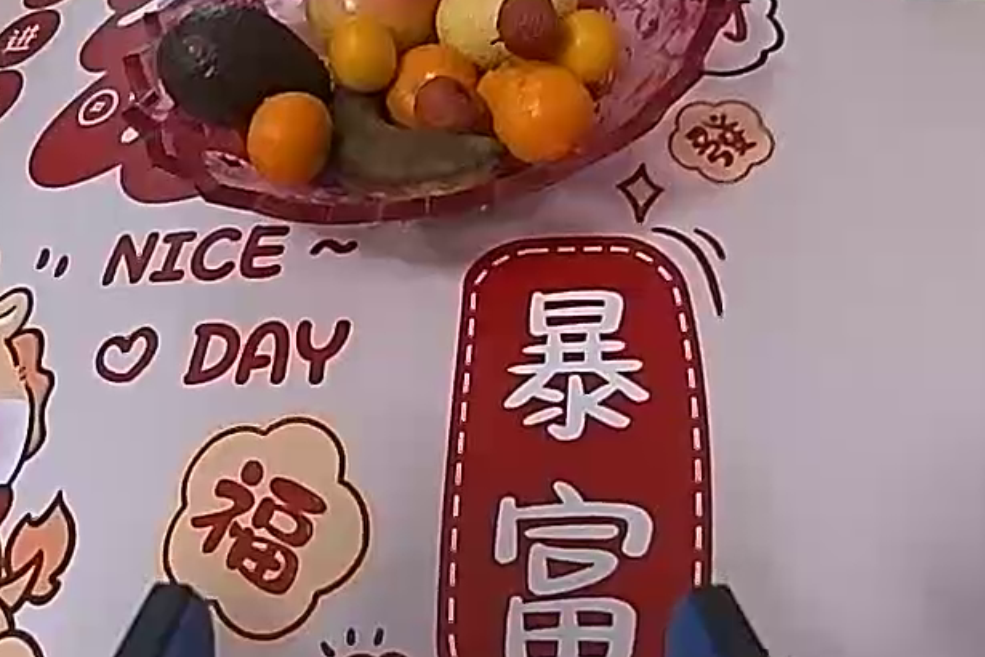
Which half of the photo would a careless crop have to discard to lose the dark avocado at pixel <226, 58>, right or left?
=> Left.
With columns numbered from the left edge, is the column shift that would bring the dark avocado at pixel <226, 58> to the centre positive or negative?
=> Positive.
